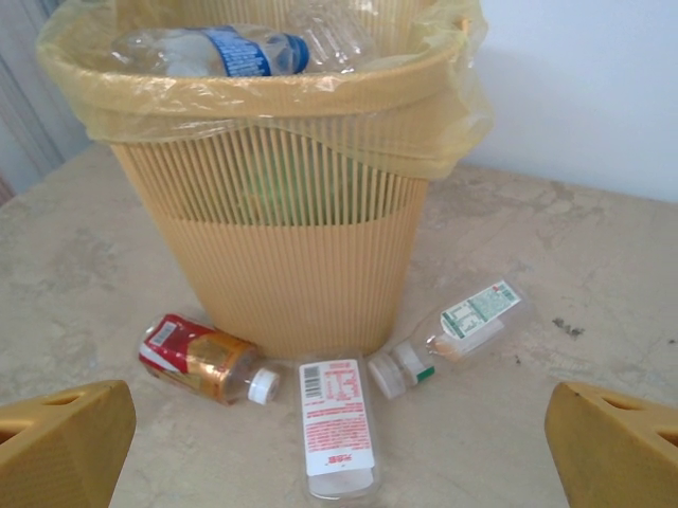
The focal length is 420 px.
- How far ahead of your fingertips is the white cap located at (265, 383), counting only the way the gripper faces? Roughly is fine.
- Approximately 8 inches.
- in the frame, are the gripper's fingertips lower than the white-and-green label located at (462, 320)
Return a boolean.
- True.
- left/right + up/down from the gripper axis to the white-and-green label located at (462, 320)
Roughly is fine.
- 4 inches to the right, then 6 inches down.
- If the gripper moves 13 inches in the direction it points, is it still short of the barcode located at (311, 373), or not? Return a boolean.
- False
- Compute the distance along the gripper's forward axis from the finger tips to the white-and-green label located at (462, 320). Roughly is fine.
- Approximately 10 inches.
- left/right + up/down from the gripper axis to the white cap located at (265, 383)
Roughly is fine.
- 3 inches to the left, then 8 inches down.
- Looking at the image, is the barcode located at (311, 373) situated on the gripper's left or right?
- Left.
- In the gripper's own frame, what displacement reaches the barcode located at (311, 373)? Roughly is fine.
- 1 inch to the left, then 7 inches down, then 8 inches forward.
